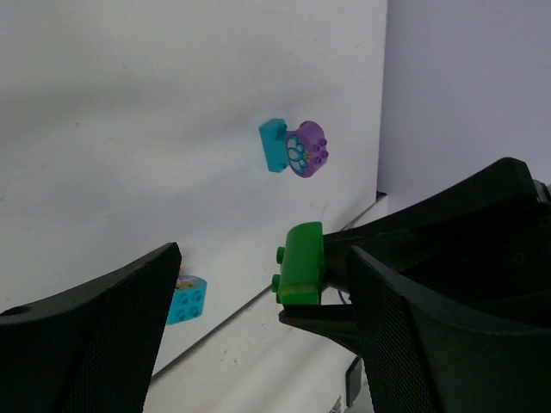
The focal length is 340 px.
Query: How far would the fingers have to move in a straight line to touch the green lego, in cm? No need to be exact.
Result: 2 centimetres
